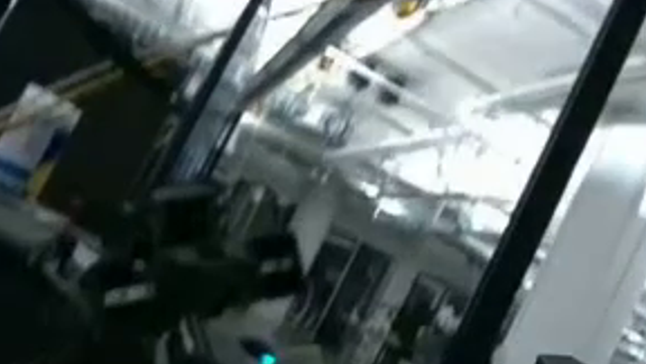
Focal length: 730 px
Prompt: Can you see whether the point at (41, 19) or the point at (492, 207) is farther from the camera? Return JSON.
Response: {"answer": "point at (492, 207)"}

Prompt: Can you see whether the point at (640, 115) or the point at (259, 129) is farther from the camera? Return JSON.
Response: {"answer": "point at (259, 129)"}

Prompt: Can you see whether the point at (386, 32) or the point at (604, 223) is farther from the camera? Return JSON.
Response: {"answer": "point at (386, 32)"}

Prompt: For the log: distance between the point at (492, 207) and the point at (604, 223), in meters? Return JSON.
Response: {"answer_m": 1.00}

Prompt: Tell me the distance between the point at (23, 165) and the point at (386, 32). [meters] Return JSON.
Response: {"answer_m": 4.21}

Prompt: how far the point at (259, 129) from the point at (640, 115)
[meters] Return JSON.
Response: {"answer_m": 2.78}

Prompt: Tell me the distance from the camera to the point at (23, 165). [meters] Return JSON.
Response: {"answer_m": 1.49}

